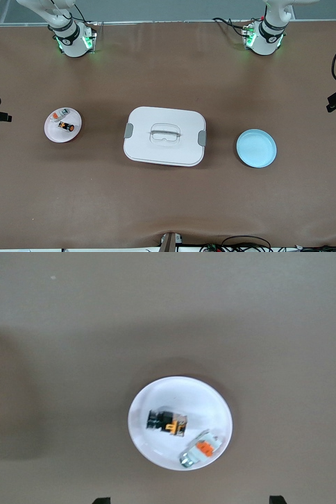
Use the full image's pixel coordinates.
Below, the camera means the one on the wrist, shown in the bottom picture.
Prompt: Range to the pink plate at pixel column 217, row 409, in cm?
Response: 48 centimeters

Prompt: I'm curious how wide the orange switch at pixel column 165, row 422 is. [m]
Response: 0.04 meters

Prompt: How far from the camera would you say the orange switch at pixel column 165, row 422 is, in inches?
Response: 18 inches

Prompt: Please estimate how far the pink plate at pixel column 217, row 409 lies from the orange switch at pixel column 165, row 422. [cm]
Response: 9 centimeters

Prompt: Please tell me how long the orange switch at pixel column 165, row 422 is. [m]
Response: 0.07 meters

